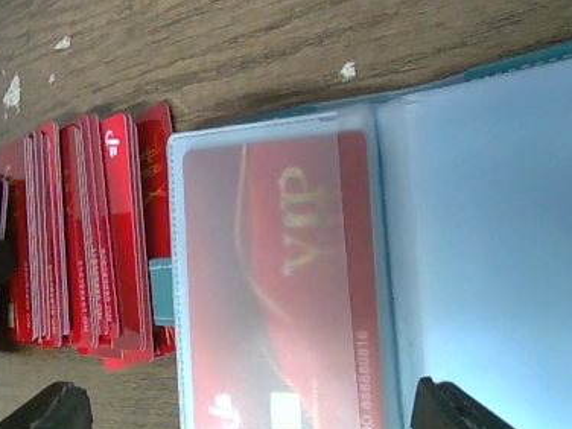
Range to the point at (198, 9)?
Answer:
roughly 20.7 cm
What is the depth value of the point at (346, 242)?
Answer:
roughly 15.5 cm
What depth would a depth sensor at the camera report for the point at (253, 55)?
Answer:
roughly 19.3 cm
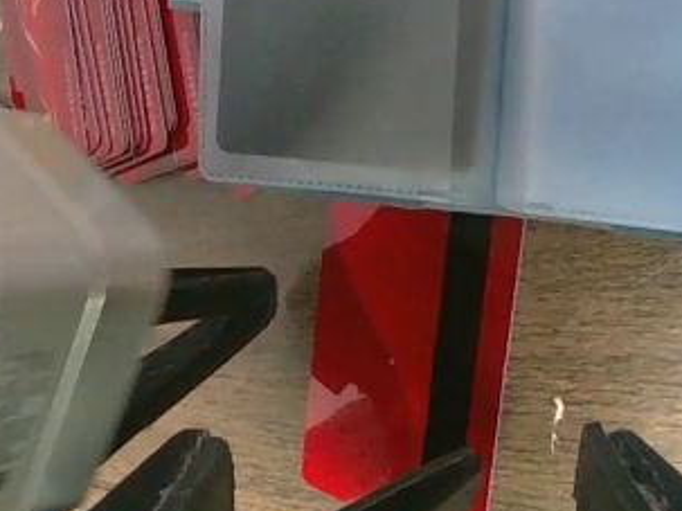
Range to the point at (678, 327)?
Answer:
roughly 16.7 cm
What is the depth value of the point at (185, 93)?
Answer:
roughly 23.5 cm
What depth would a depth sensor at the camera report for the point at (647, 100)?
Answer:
roughly 15.0 cm
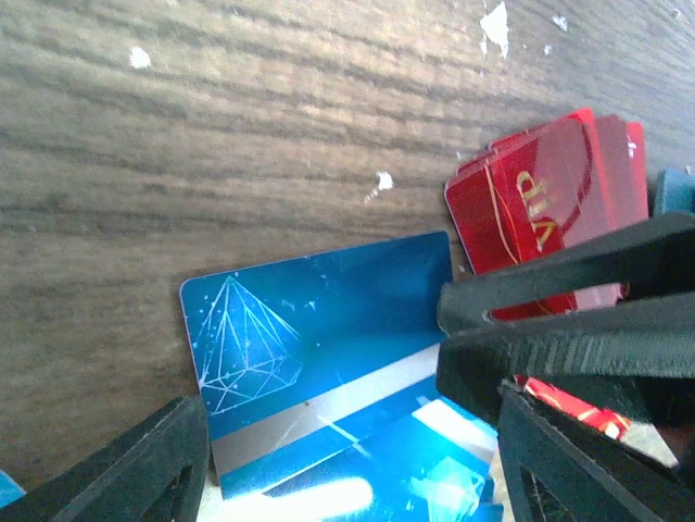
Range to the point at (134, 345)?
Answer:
roughly 9.1 cm
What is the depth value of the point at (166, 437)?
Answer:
roughly 7.3 cm
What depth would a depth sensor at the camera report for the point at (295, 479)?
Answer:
roughly 10.9 cm
